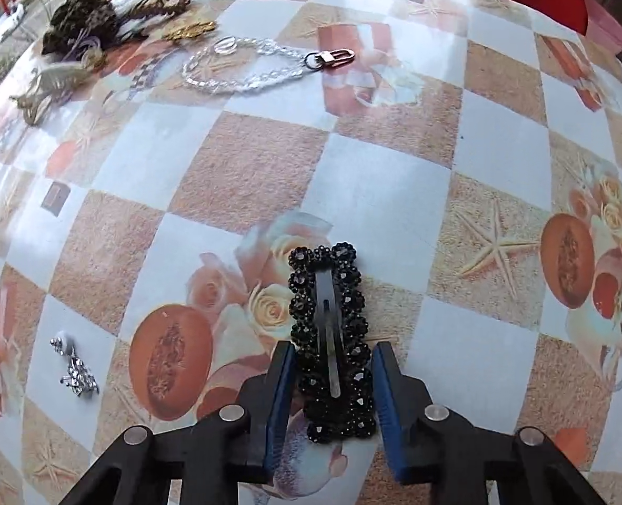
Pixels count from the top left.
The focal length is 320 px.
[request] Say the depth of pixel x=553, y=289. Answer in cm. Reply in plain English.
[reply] 12.7 cm or so.
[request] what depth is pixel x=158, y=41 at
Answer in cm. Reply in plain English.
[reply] It's 19.9 cm away.
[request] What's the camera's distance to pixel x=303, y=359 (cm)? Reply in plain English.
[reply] That's 11.9 cm.
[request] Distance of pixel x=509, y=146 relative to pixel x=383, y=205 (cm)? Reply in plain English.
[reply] About 8.8 cm, straight-line.
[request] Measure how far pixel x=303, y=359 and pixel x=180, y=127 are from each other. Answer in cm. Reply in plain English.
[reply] Looks like 14.2 cm.
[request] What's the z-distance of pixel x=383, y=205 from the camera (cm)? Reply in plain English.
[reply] Somewhere near 14.4 cm.
